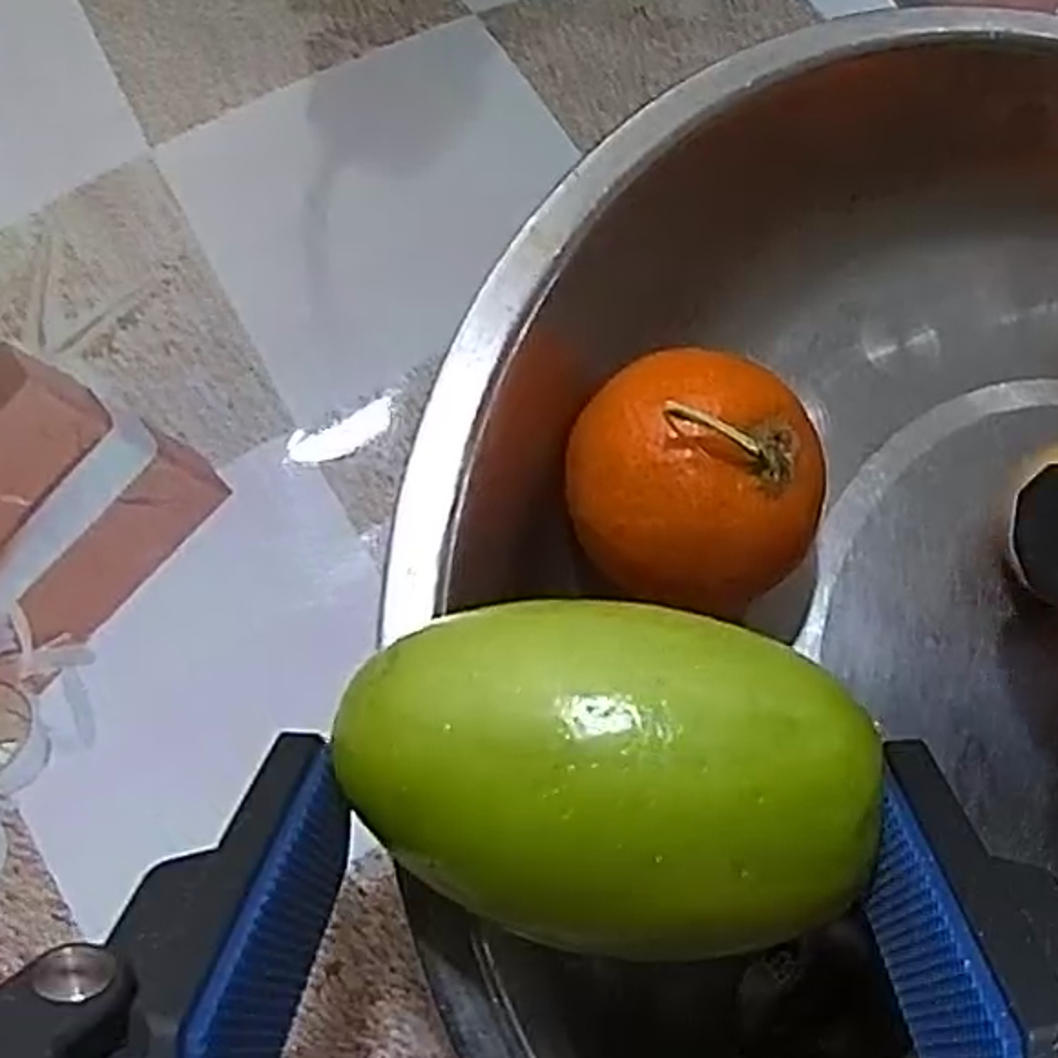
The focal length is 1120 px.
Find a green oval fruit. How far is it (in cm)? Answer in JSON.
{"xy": [615, 777], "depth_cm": 9.6}
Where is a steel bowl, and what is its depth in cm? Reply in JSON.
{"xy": [1000, 236], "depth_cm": 19.9}
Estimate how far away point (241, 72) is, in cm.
19.3
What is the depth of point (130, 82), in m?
0.19
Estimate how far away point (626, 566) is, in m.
0.15
